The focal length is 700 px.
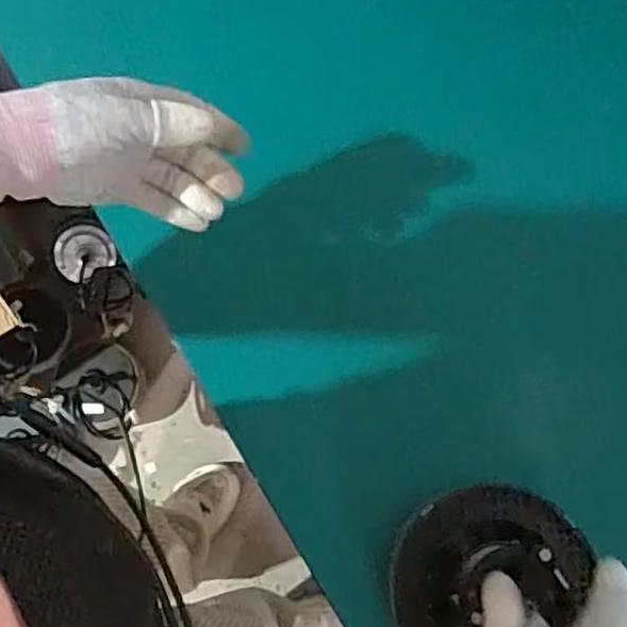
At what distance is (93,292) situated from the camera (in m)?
1.184

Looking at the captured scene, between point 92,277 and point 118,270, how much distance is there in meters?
0.048

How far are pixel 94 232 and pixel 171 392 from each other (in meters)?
0.314

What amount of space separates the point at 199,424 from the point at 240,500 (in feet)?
0.520

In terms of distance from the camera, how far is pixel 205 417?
1.195 m

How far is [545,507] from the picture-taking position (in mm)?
447

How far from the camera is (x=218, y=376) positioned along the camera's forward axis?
1.659 ft

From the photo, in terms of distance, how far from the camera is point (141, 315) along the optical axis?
3.883 feet

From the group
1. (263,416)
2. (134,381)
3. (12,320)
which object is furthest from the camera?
(134,381)

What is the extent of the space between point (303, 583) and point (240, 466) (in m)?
0.230

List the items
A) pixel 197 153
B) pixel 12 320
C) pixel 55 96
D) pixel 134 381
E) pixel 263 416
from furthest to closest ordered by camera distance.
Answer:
pixel 134 381
pixel 12 320
pixel 263 416
pixel 197 153
pixel 55 96

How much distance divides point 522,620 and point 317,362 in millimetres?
235

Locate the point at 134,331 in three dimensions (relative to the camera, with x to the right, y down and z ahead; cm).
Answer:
(-30.5, 3.2, 117.5)

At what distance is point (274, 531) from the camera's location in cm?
117.9

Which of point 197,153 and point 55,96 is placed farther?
point 197,153

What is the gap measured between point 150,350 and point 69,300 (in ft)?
0.529

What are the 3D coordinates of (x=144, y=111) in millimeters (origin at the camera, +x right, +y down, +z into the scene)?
(-88, -103, 363)

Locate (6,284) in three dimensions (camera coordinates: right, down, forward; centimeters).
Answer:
(-51.8, -4.7, 116.2)

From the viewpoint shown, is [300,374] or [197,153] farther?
[300,374]

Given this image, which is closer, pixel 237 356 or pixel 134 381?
pixel 237 356

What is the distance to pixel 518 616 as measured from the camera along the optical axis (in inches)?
13.13

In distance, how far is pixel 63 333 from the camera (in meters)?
1.166

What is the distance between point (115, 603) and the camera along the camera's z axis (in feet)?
1.416
